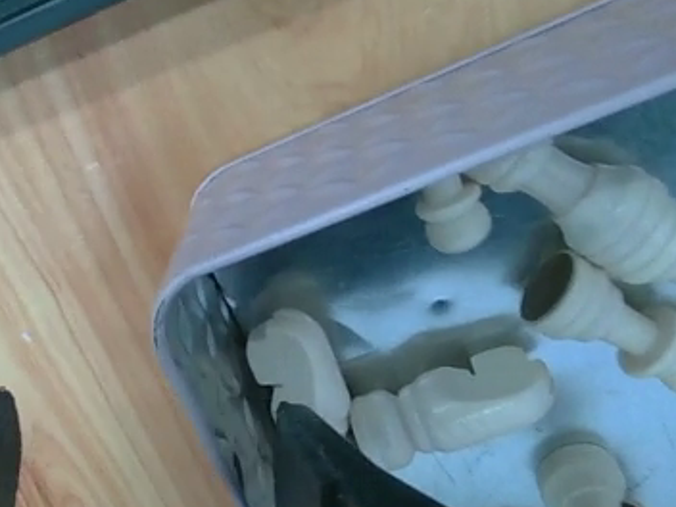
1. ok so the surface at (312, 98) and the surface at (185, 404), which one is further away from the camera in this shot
surface at (312, 98)
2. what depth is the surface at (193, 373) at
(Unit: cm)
13.1
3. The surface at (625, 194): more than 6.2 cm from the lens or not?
yes
